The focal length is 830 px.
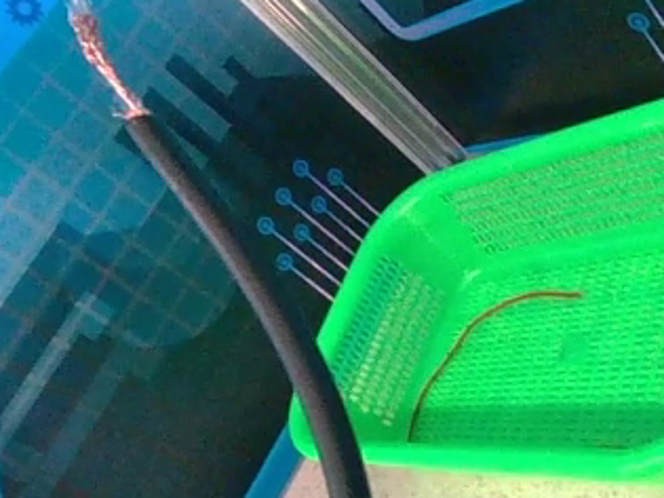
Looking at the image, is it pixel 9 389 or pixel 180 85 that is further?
pixel 180 85

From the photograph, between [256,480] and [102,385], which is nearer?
[102,385]

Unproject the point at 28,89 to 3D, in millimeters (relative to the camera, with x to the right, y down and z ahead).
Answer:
(-263, -138, 732)

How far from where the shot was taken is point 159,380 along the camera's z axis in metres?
0.786

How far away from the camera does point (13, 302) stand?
720mm

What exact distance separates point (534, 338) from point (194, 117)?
0.392 metres

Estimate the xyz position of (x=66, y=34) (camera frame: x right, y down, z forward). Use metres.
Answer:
(-0.235, -0.189, 0.749)

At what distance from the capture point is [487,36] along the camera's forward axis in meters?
0.760

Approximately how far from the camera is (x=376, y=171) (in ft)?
3.019

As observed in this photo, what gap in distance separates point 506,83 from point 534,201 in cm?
19.4

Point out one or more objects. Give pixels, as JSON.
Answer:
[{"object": "black cable", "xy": [319, 385]}]

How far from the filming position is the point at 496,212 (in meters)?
0.681

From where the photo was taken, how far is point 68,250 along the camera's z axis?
0.746 m

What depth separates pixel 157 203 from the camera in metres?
0.789

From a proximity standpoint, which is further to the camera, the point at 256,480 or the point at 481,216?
the point at 256,480

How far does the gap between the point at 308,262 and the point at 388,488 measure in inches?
11.31

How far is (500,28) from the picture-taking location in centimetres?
74.1

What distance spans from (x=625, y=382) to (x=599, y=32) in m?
0.302
